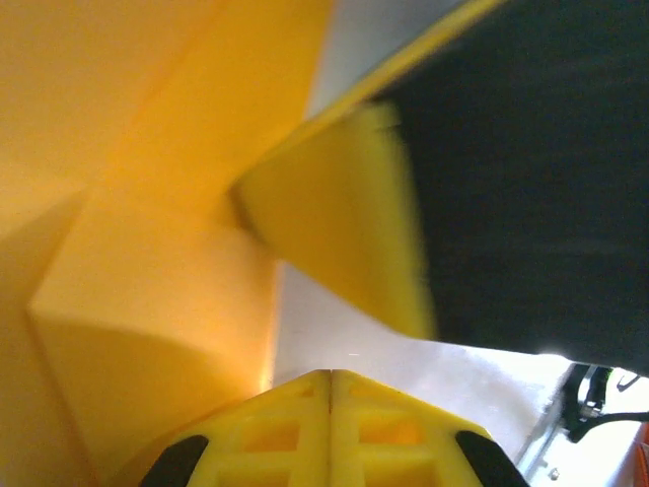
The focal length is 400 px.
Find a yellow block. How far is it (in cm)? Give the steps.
Pixel: (152, 308)
Endpoints: (52, 364), (258, 245)
Apparent size = √((258 − 52)² + (364 − 245)²) = 238 px
Physical size ≈ 4.1 cm
Distance from the camera = focal length × physical size / apparent size = 400 × 4.1 / 238 = 6.9 cm
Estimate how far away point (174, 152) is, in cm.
7.0
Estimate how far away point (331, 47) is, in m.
0.087
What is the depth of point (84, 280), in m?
0.064
